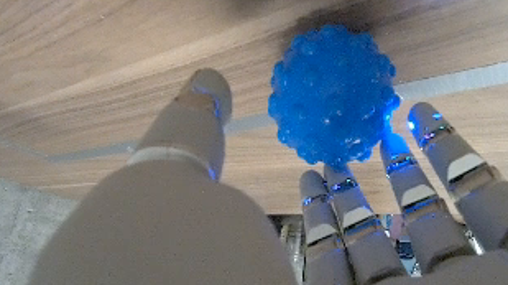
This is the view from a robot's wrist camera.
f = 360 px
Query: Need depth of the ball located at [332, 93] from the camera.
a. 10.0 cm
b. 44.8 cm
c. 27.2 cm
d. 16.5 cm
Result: d
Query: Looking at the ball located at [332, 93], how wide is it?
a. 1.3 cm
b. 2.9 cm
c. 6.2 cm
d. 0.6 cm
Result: c
